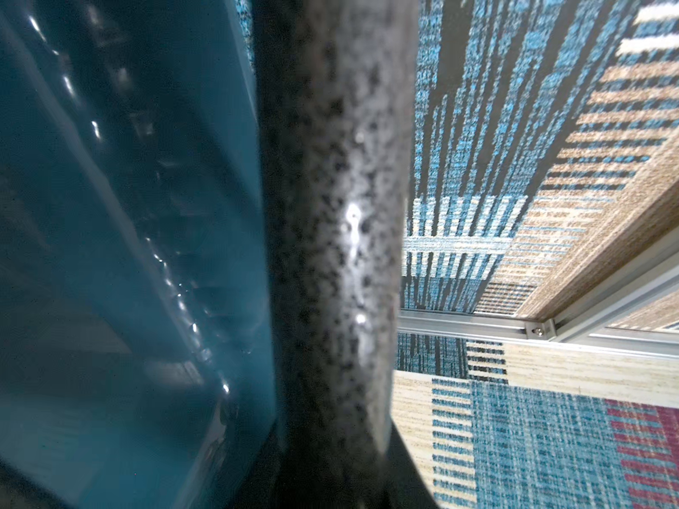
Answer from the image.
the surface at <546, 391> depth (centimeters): 46.7
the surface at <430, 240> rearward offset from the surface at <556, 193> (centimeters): 9.0
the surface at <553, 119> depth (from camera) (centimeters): 20.2
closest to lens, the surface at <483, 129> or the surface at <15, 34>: surface at <15, 34>
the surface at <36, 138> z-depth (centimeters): 10.0
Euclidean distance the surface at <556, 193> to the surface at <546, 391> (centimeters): 36.0
